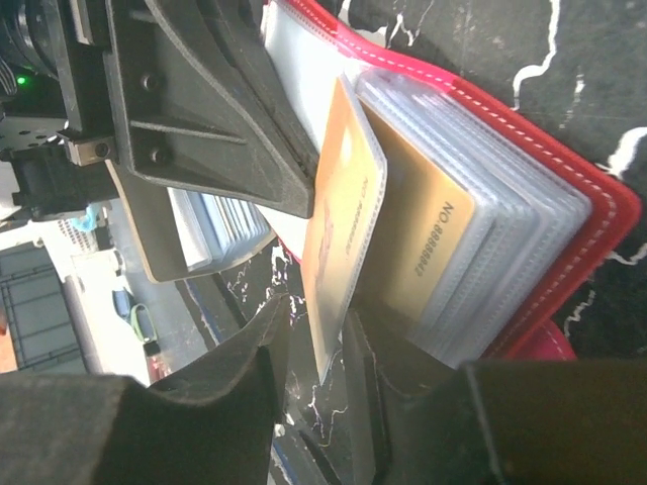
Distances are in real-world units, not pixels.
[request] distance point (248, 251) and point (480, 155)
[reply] 19 centimeters
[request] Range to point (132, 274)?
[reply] 88 centimeters
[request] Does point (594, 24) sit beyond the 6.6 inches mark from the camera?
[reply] No
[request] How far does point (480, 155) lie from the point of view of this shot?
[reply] 10 centimeters
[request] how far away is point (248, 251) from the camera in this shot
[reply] 27 centimeters
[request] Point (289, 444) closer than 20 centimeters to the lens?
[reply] No
